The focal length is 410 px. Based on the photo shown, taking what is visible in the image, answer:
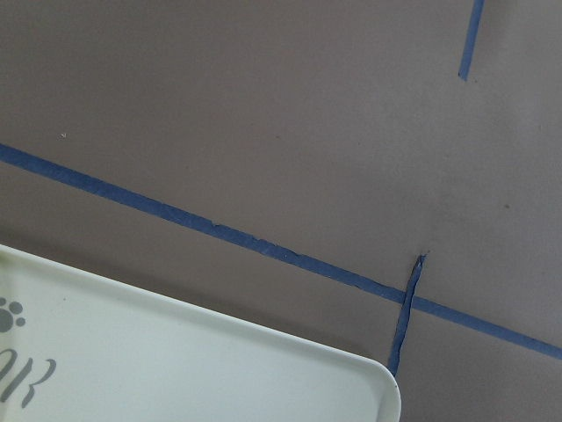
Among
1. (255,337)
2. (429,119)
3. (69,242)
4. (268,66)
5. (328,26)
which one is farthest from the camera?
(429,119)

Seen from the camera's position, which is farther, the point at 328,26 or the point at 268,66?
the point at 328,26

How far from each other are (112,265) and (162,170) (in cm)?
6.9

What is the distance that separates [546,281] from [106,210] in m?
0.380

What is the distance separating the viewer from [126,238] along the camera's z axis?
264mm

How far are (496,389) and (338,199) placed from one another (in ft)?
0.699

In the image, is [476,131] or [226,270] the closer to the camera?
[226,270]

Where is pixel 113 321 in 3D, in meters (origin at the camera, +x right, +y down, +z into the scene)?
(-0.104, 0.067, 0.254)

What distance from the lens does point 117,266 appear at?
0.260m

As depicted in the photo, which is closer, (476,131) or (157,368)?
(157,368)

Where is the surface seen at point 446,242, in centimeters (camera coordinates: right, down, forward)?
(13.9, 2.4, 34.4)

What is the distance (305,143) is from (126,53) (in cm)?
14.0

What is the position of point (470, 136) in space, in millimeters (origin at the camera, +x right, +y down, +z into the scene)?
(168, -68, 364)

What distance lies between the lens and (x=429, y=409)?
322mm

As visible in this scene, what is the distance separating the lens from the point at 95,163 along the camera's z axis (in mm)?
263

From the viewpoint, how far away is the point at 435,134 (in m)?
0.352

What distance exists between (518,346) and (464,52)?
26.8 centimetres

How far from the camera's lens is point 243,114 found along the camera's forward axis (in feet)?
0.980

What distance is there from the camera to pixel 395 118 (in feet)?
1.119

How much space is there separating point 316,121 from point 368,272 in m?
0.123

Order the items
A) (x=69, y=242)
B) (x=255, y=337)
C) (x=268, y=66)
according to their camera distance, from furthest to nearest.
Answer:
(x=268, y=66) → (x=255, y=337) → (x=69, y=242)

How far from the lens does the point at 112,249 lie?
0.261 metres

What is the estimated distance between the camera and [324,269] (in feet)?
1.004
